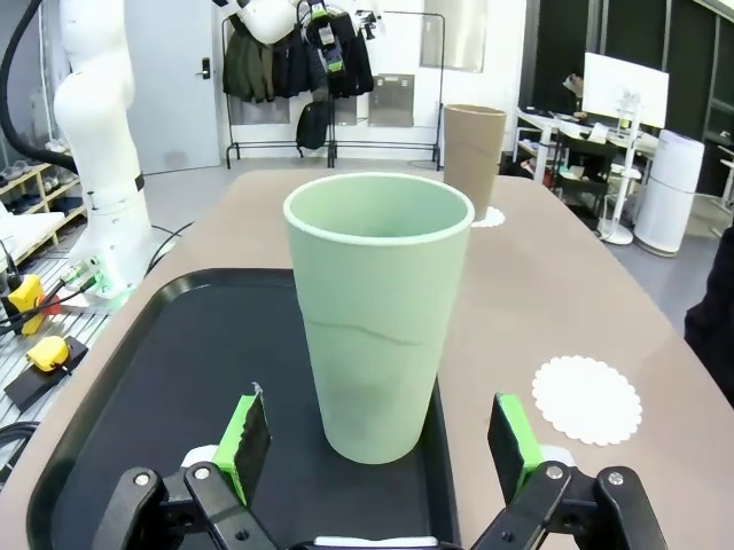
**depth check: the mint cup vs the black tray, which is farther**
black tray

**Width of the mint cup please. Use centimetres. Just the number.**
7

**How far would I have to move to get from the black tray located at [220, 331] to the mint cup located at [379, 241] in a straight line in centimetres? Just the number.**
25

